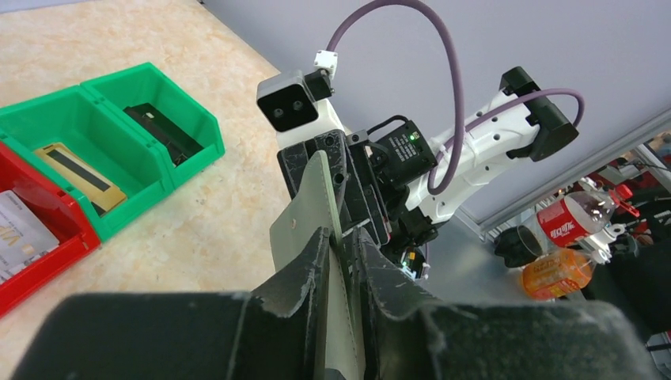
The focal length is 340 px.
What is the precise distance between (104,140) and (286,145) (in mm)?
343

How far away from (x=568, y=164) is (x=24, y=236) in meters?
1.000

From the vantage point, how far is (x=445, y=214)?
1.956ft

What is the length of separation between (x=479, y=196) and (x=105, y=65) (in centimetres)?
89.9

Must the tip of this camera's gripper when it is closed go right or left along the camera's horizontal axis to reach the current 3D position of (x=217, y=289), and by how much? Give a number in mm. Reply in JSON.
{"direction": "left", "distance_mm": 176}

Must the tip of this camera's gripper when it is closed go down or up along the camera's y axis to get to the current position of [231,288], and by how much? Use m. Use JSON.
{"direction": "down", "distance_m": 0.125}

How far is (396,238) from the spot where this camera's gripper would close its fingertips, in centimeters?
54.5

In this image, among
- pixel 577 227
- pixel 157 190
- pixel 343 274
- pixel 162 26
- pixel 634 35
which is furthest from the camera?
pixel 577 227

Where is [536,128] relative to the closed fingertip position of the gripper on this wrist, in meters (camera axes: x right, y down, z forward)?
(0.222, -0.089, 0.235)

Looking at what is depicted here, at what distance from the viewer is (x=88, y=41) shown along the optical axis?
1.980 ft

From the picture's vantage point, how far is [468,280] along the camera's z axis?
81.8cm

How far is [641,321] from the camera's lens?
215.8cm

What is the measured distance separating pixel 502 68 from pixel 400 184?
21.93 inches

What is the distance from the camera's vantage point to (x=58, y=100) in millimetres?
435

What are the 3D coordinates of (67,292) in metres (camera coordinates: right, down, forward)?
(-0.317, 0.119, 0.392)

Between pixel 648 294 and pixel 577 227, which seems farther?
pixel 648 294

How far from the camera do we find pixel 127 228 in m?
0.466

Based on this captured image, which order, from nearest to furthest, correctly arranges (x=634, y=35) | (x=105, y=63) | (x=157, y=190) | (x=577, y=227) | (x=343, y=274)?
(x=343, y=274)
(x=157, y=190)
(x=105, y=63)
(x=634, y=35)
(x=577, y=227)

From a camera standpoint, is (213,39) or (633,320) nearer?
(213,39)

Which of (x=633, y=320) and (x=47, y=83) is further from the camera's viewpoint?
(x=633, y=320)

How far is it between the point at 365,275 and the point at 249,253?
48.5 centimetres

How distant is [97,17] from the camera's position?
645mm

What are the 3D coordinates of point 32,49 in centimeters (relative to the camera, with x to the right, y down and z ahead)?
(-48.9, -22.3, 53.7)

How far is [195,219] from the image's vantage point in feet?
1.726

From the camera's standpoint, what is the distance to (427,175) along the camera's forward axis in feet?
1.324

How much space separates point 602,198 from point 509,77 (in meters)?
0.569

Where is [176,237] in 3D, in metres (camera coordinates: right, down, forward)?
(-0.239, 0.070, 0.495)
